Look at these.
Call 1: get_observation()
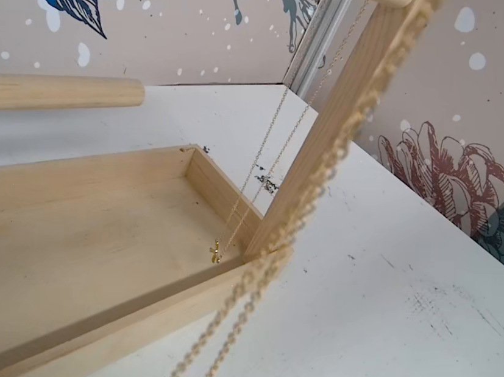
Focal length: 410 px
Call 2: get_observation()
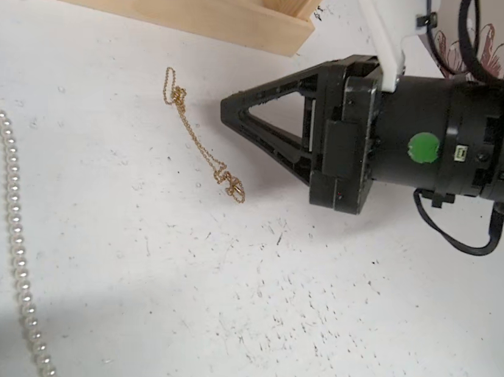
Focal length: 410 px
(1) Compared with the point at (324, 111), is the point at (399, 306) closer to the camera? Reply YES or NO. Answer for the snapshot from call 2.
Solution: NO.
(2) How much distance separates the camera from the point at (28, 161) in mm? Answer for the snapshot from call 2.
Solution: 208
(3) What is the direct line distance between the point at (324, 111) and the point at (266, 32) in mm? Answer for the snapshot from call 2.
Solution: 185
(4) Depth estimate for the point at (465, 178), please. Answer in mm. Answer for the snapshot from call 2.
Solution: 207
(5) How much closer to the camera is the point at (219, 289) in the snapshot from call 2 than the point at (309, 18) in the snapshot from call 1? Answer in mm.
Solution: 550
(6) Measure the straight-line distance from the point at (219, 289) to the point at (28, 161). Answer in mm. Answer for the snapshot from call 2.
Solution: 122
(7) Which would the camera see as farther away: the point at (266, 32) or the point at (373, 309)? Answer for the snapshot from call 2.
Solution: point at (266, 32)
